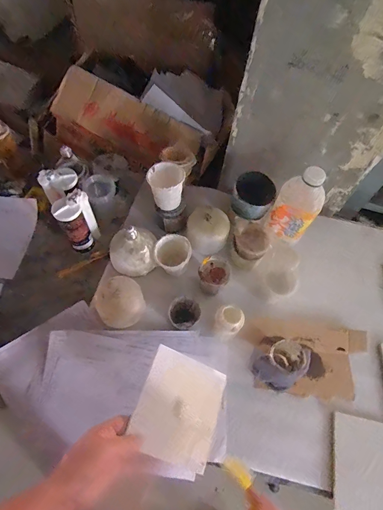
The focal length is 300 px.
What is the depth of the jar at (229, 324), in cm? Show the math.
Endpoints: (228, 305), (228, 339)
Physical size ≈ 7.0 cm
Size in the image = 339 - 305 = 34 px
Distance = focal length · physical size / size in the image = 300 · 7.0 / 34 = 61.8 cm
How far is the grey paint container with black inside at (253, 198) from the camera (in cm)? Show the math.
Endpoints: (253, 170), (253, 220)
Physical size ≈ 11.6 cm
Size in the image = 220 - 170 = 50 px
Distance = focal length · physical size / size in the image = 300 · 11.6 / 50 = 69.6 cm
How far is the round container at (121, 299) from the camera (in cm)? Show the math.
Endpoints: (91, 302), (145, 302)
Physical size ≈ 11.1 cm
Size in the image = 145 - 91 = 54 px
Distance = focal length · physical size / size in the image = 300 · 11.1 / 54 = 61.7 cm
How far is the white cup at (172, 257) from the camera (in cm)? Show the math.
Endpoints: (172, 234), (172, 275)
Physical size ≈ 9.1 cm
Size in the image = 275 - 234 = 41 px
Distance = focal length · physical size / size in the image = 300 · 9.1 / 41 = 66.6 cm
